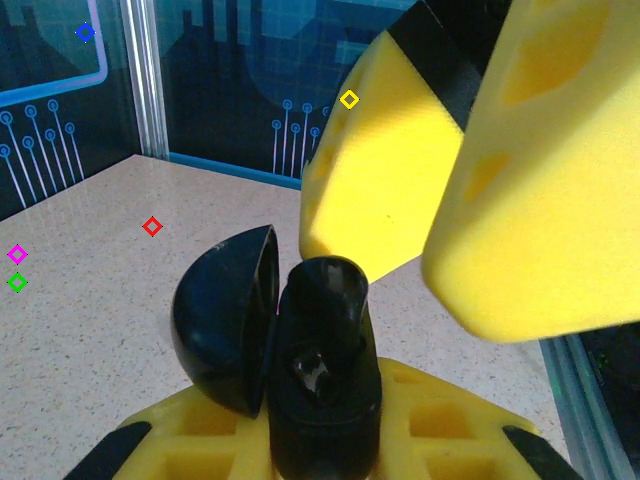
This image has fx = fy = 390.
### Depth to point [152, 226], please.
Approximately 55.3 cm.

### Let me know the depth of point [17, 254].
About 47.1 cm.

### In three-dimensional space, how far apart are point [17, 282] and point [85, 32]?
About 39.9 cm, straight-line.

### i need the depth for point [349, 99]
About 9.8 cm from the camera.

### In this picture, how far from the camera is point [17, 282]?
About 43.3 cm.

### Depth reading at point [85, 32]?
The camera is 59.1 cm from point [85, 32].

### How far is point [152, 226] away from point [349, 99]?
approx 51.8 cm

